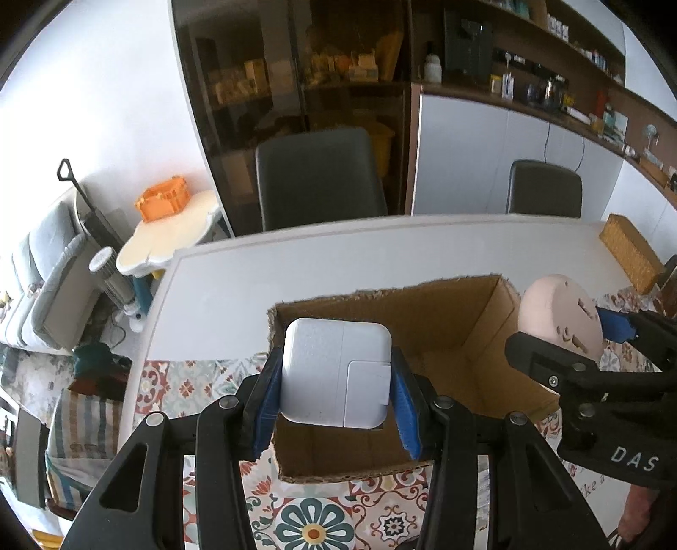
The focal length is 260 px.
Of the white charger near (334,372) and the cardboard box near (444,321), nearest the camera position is the white charger.
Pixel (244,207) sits 114.6 centimetres from the camera.
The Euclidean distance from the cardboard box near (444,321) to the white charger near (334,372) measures 20.5 centimetres.
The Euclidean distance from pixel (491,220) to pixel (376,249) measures 31.5 centimetres.
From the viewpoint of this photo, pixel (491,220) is 53.4 centimetres away.
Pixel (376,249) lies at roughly 48.7 centimetres from the camera.
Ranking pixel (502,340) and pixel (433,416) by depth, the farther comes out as pixel (502,340).
